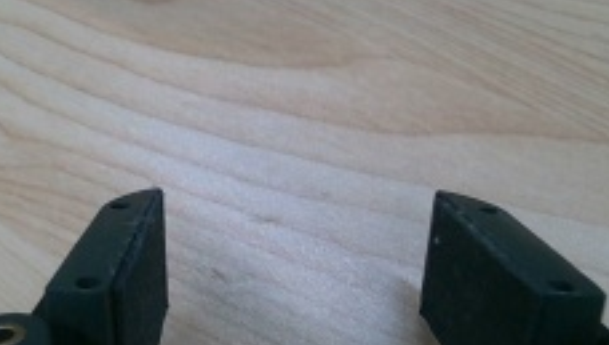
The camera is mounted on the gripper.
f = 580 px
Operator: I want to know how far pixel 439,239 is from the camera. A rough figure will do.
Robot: 9 cm.
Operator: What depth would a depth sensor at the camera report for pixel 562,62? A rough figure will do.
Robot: 15 cm.
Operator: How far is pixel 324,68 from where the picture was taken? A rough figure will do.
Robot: 15 cm.
